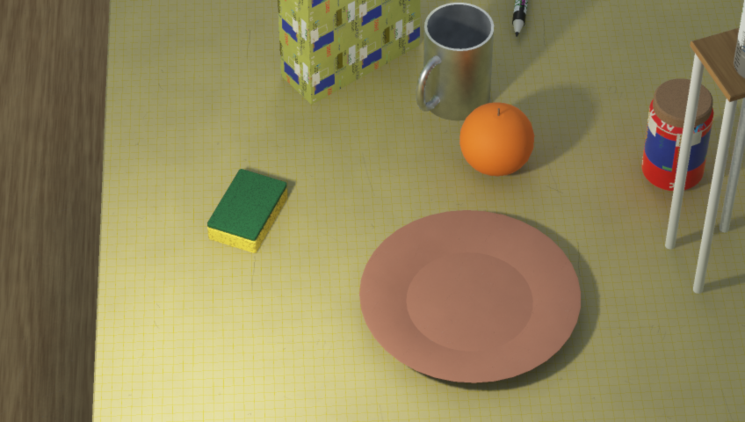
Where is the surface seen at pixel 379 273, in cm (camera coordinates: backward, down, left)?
(-229.6, 6.8, -0.7)

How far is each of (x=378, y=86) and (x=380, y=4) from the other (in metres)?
0.11

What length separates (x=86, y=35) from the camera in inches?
143.12

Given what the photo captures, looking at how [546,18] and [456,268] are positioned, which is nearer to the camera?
[456,268]

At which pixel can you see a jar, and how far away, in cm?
(671, 134), 231.8 cm

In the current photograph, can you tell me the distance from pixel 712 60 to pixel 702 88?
242mm

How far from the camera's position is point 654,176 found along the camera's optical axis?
7.808 ft

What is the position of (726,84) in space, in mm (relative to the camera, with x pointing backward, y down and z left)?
(-2070, -123, -345)

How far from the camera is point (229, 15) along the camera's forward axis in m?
2.58

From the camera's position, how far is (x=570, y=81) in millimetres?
2508

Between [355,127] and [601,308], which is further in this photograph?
[355,127]

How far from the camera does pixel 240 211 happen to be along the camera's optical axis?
2.34 metres

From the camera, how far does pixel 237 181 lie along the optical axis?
236.7 cm

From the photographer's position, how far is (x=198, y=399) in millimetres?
2203

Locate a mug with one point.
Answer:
(456, 61)

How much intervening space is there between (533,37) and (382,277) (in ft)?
1.40

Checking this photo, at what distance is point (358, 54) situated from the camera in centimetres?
248.1

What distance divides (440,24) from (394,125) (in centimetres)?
12.9

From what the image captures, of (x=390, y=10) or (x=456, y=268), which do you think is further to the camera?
(x=390, y=10)
